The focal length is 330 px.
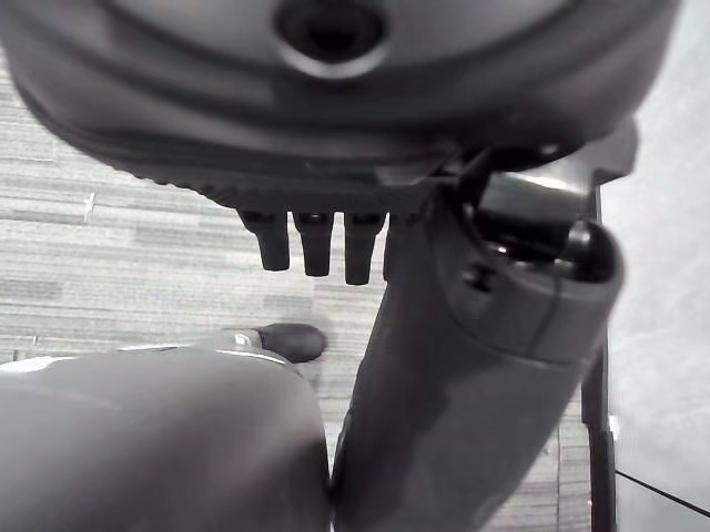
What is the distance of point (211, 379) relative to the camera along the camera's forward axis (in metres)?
0.109

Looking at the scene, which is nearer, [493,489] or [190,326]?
[493,489]

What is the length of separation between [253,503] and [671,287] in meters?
0.717

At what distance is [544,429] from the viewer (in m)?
0.067

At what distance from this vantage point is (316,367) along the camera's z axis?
634 millimetres

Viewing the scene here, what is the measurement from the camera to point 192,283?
63.0 centimetres

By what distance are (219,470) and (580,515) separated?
81.9 cm

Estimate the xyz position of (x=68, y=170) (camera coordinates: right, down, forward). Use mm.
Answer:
(-553, -207, 635)

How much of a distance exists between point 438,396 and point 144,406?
12.1 centimetres

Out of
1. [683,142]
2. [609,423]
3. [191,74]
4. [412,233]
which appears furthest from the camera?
[609,423]

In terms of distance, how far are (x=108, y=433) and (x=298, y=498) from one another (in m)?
0.074

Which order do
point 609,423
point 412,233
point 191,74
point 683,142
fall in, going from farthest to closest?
1. point 609,423
2. point 683,142
3. point 412,233
4. point 191,74

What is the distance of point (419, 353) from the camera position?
0.064m

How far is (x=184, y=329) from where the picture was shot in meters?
0.616

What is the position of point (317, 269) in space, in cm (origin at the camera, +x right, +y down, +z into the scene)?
(-2.0, -0.4, 17.3)

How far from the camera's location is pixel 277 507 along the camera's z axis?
0.084 meters

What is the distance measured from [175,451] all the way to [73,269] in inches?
28.25

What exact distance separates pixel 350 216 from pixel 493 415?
0.250 ft

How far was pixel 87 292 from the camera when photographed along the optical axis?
60.7 cm

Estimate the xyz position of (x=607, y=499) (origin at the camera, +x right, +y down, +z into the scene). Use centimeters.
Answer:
(47.5, 42.0, 62.5)

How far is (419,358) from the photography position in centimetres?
6.4

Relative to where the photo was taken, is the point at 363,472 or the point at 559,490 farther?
the point at 559,490
